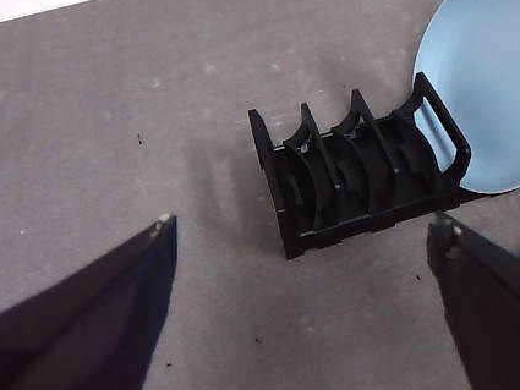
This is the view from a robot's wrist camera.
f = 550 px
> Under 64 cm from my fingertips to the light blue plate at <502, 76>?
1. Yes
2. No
1
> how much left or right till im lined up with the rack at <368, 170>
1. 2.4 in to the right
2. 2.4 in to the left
1
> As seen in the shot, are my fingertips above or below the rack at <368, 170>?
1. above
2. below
2
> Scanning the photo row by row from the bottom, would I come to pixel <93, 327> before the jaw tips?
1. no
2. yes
2
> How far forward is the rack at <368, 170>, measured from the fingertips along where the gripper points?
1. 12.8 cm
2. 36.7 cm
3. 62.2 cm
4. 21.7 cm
2
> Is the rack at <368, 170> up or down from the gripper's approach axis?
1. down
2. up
1
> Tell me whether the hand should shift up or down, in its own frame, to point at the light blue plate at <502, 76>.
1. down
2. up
1
